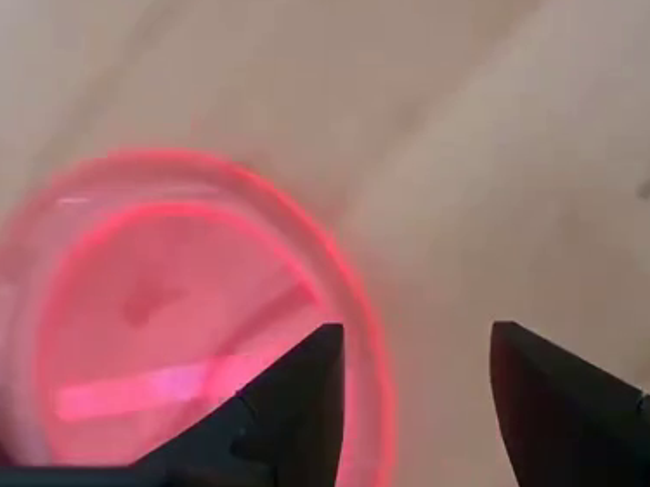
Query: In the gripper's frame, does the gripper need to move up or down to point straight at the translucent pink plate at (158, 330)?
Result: down
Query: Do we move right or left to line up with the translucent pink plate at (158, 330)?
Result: left
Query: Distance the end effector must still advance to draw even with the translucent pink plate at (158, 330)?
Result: 7.6 centimeters
